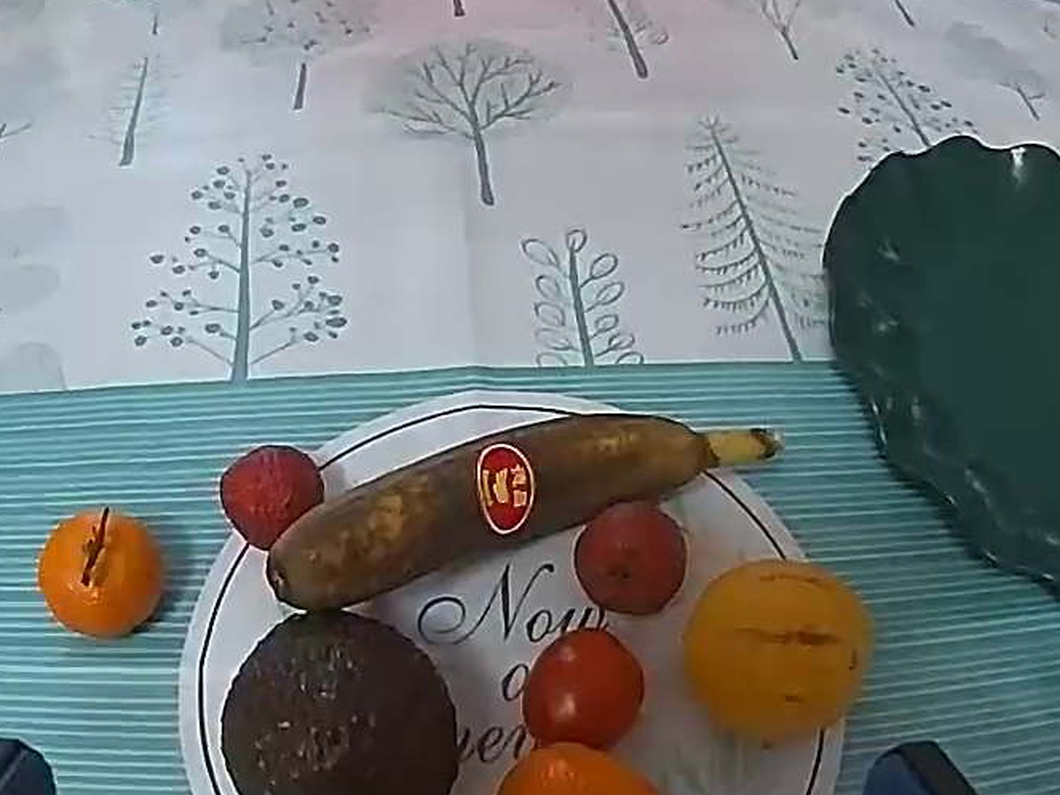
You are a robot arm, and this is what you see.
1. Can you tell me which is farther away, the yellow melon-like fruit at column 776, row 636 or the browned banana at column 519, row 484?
The browned banana
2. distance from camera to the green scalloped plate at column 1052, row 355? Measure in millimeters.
Around 343 millimeters
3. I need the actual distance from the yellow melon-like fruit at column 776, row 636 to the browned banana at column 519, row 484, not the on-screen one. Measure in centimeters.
Around 8.6 centimeters
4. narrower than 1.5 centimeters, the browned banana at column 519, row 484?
No
